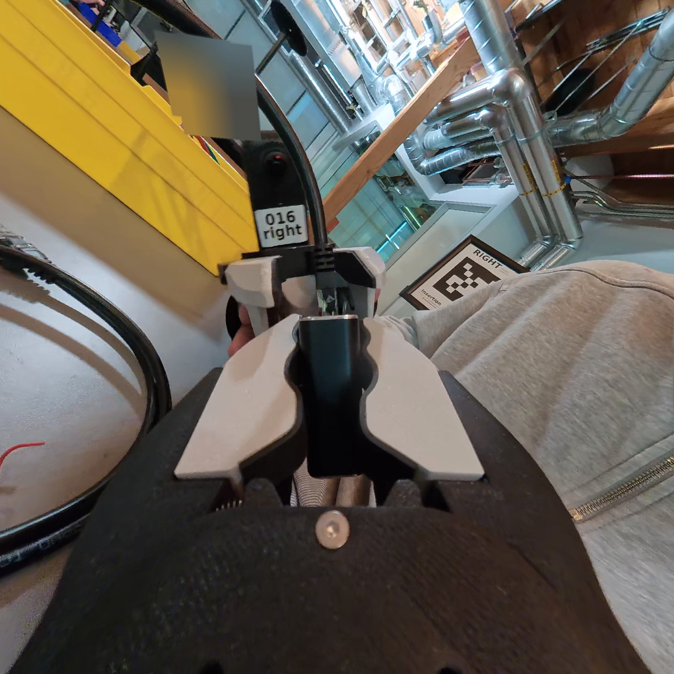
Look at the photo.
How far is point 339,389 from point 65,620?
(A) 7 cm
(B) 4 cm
A

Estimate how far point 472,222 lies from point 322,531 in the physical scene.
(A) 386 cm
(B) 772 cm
A

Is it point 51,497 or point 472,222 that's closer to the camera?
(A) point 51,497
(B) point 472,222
A

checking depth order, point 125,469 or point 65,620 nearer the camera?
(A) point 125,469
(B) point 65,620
B

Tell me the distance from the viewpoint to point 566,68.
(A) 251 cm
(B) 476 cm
A

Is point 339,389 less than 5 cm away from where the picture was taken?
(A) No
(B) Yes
A

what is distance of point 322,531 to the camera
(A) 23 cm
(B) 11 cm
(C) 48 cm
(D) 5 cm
D

